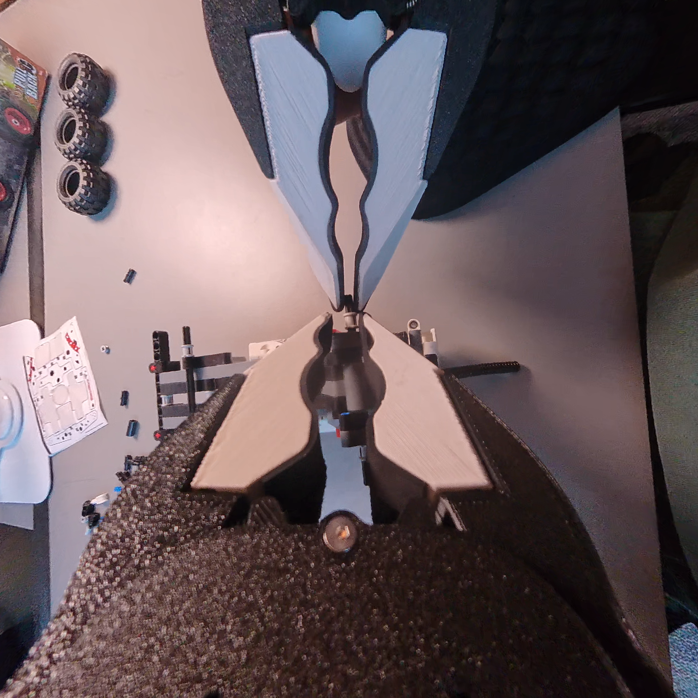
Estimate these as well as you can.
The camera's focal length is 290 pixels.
- How far is it from the point at column 372, row 93 over to the point at column 495, row 183?
1. 0.031 m
2. 0.135 m
3. 0.065 m
4. 0.283 m
- 2. 0.135 m
- How far is it from the point at column 30, row 517 over to the point at column 131, row 559?
1. 1.658 m
2. 0.917 m
3. 2.998 m
4. 0.507 m
- 4. 0.507 m
- How far is it from the point at column 465, row 432 over to the point at column 541, row 293?
1. 0.306 m
2. 0.577 m
3. 0.086 m
4. 0.162 m
- 4. 0.162 m
- Please report the distance between the lens and the point at column 30, row 517.
1. 0.366 m
2. 1.049 m
3. 0.619 m
- 1. 0.366 m
- distance from camera to the point at column 541, row 293?
1. 0.193 m
2. 0.402 m
3. 0.045 m
4. 0.093 m
- 1. 0.193 m
- does the point at column 465, row 432 exceed 0.11 m in distance from the camera
1. No
2. Yes
- 1. No
